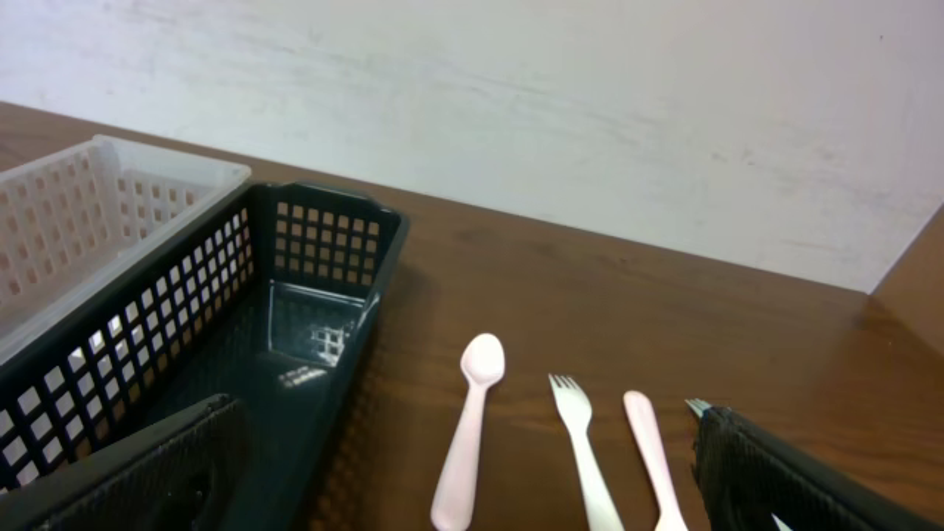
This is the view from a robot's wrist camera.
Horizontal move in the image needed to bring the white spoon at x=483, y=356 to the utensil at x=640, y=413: right.
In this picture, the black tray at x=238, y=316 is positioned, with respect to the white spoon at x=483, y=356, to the left.
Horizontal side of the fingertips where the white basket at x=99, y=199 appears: left
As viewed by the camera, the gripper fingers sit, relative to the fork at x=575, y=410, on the left.
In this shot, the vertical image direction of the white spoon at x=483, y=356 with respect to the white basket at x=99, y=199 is down.
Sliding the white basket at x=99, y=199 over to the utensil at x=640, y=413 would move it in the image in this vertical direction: down.
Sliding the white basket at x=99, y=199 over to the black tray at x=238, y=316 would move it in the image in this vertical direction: down.
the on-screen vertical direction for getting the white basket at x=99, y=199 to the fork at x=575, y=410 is down
